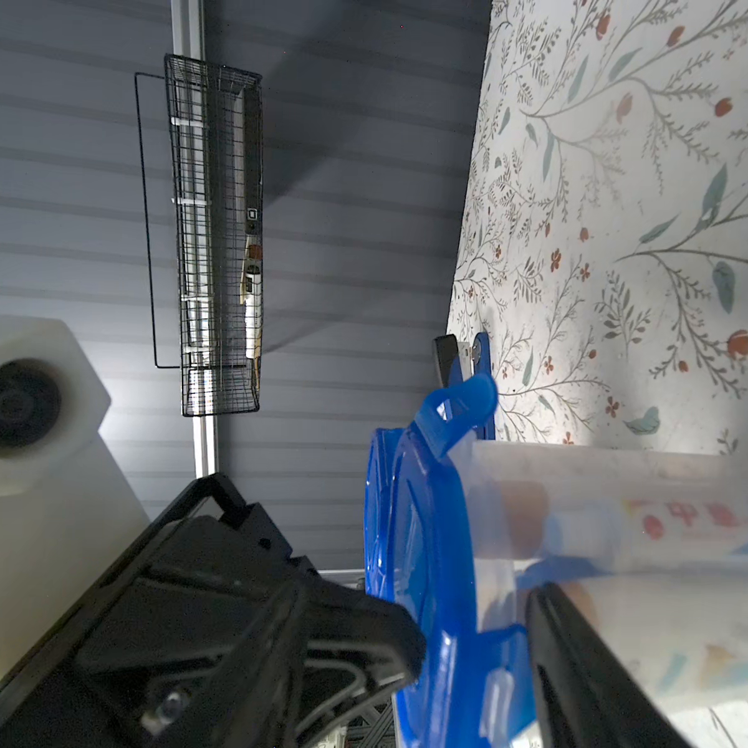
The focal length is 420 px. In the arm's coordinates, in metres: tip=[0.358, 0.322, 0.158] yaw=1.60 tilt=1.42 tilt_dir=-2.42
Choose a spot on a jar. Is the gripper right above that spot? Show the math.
Jar: pixel (685, 582)
Spot straight below the gripper: (723, 601)
Error right in the picture: about -0.003 m
Error up in the picture: about 0.004 m
Picture right, in the arm's axes = (cos(yaw), sin(yaw)) = (cos(1.60), sin(1.60)) = (-0.029, 1.000)
Picture up, in the arm's axes = (-sin(yaw), cos(yaw)) = (-1.000, -0.029)
Move = error right * picture right + error up * picture up = -0.003 * (-0.029, 1.000) + 0.004 * (-1.000, -0.029) = (-0.004, -0.003) m
Target = tip + move = (0.358, 0.322) + (-0.004, -0.003) = (0.354, 0.319) m
Distance to move = sqrt((-0.004)^2 + (-0.003)^2) = 0.005 m
Lined up (within 0.02 m)? 0.005 < 0.02, so yes
